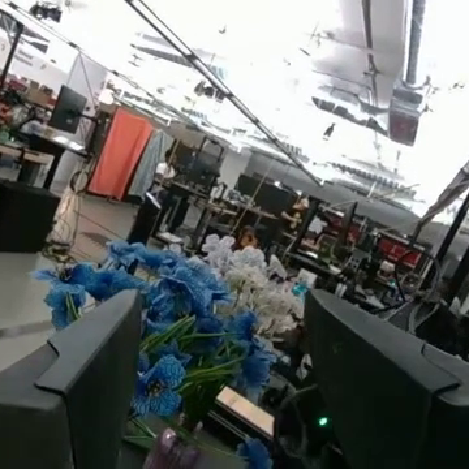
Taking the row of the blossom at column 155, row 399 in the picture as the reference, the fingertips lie above it.
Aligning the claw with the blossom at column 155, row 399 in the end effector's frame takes 3 centimetres to the left and 9 centimetres down.
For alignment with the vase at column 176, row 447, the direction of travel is left.
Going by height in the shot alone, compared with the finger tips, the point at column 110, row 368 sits lower.
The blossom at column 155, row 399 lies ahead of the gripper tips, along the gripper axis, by 7 centimetres.
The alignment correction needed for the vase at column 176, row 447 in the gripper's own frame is 3 centimetres to the left and 35 centimetres down.
